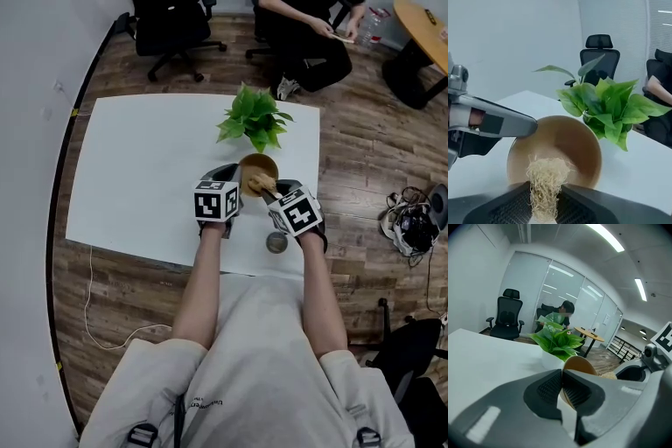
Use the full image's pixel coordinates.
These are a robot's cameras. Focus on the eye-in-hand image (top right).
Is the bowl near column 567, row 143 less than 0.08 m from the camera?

No

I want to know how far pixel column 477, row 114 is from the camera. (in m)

0.097 m

